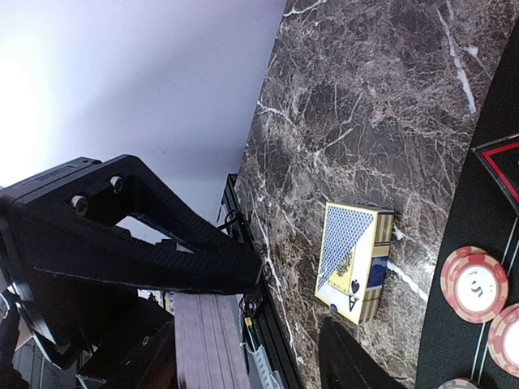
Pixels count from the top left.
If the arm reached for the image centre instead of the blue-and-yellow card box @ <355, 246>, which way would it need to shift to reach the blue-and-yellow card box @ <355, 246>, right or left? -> right
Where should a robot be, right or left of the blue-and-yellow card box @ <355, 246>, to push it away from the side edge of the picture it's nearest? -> right
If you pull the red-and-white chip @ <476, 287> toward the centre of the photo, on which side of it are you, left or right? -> left
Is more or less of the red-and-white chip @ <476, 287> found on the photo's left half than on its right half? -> less
